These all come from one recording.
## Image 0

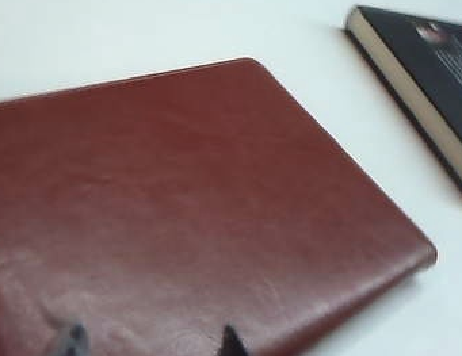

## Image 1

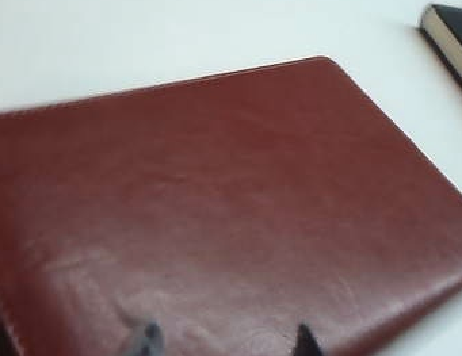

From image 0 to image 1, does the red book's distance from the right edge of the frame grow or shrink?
shrink
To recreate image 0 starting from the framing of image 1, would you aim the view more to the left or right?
right
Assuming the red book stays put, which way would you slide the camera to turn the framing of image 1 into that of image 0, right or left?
right
